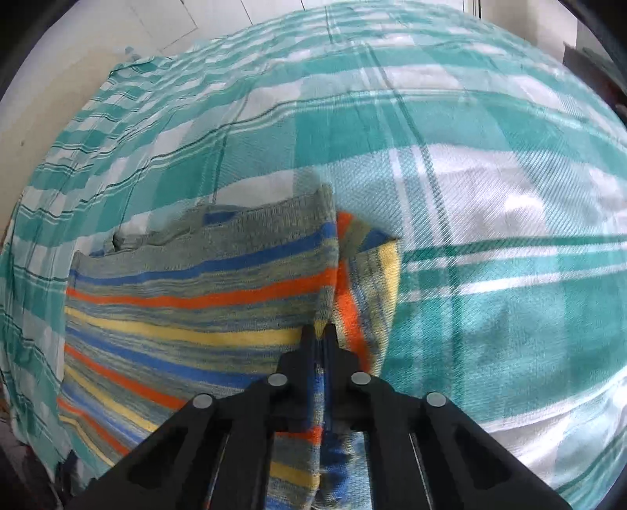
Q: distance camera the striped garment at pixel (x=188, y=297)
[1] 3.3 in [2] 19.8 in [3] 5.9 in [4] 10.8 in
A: 3
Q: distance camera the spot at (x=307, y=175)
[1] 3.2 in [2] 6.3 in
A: 2
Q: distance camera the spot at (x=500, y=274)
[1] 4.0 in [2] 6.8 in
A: 1
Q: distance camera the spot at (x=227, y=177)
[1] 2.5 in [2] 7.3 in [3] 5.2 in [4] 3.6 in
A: 2
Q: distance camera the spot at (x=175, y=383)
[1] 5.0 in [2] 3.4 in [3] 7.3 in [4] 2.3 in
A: 1
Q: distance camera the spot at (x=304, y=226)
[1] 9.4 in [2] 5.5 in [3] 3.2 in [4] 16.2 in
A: 2
